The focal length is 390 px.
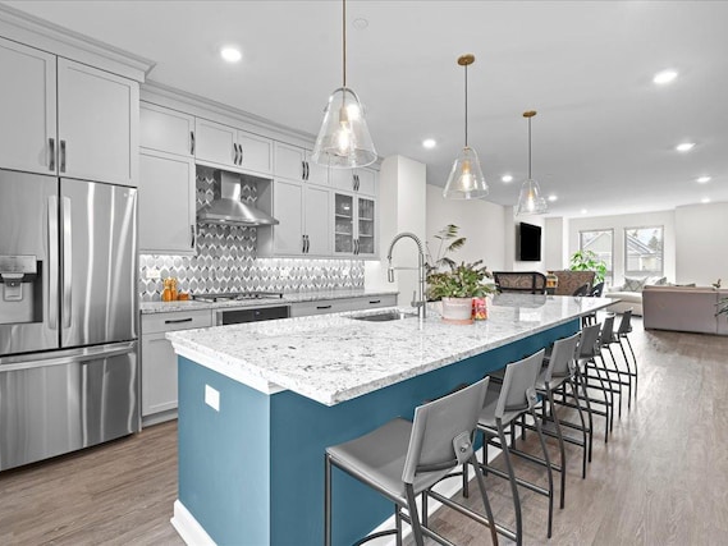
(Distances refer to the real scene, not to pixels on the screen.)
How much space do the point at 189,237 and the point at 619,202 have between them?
955cm

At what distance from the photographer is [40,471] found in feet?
7.60

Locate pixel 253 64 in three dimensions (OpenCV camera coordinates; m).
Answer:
(-0.83, -1.56, 2.89)

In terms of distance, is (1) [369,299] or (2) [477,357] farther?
(1) [369,299]

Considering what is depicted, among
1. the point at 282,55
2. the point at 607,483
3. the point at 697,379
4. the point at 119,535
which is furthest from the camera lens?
the point at 697,379

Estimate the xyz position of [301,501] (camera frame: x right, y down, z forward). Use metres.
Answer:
(-0.23, 0.82, 1.40)

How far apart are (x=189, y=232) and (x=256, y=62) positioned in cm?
153

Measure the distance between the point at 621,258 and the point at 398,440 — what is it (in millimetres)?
12302

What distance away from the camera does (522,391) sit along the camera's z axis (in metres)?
1.71

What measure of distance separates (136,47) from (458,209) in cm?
637

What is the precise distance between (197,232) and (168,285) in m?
0.62

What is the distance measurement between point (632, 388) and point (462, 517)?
3.09m

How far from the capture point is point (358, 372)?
1.18 m

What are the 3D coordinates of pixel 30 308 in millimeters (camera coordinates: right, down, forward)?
(-2073, 222, 2342)

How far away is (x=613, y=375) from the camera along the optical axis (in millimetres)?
4553

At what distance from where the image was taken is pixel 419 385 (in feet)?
6.28

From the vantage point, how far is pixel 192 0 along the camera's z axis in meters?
2.18

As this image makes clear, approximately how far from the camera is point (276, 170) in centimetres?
413

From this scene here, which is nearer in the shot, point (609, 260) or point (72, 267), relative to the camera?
point (72, 267)

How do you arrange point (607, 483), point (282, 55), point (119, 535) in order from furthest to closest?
point (282, 55), point (607, 483), point (119, 535)

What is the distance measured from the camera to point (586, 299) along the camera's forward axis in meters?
3.81

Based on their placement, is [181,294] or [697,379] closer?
[181,294]

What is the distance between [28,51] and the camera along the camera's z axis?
235 centimetres
